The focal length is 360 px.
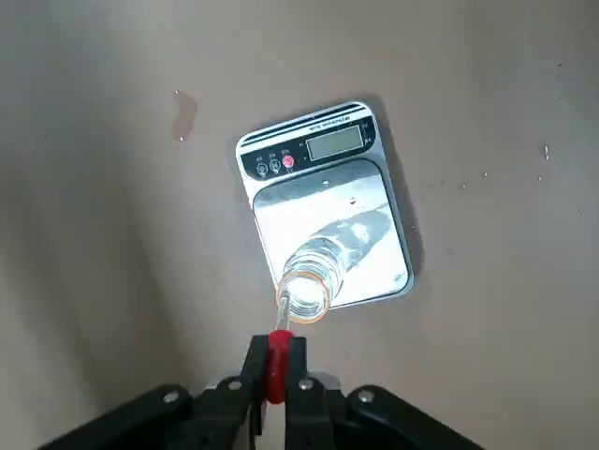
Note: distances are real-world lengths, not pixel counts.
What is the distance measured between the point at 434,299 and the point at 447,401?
127 mm

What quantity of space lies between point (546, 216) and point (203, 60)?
15.25 inches

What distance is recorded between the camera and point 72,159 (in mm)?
440

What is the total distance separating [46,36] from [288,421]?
1.683 ft

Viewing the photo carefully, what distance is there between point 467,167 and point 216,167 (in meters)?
0.266

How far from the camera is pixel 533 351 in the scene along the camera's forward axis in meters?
0.386

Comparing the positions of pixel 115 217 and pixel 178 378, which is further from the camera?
pixel 178 378

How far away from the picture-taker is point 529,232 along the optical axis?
36.2 centimetres

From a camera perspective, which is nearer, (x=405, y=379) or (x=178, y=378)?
(x=405, y=379)

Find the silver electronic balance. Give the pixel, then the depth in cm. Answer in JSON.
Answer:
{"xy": [323, 143], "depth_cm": 36.3}

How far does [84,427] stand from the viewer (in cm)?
9.1

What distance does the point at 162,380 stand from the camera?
484 millimetres

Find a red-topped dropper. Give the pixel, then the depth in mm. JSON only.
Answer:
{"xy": [278, 356], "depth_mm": 139}

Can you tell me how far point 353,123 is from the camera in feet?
1.162

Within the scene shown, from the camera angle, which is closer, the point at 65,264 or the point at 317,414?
the point at 317,414

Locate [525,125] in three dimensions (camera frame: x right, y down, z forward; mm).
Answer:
(215, -97, 343)

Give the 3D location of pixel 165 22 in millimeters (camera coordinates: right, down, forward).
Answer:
(-146, -220, 386)

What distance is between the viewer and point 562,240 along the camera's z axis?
35.8 cm

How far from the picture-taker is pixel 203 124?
1.317ft
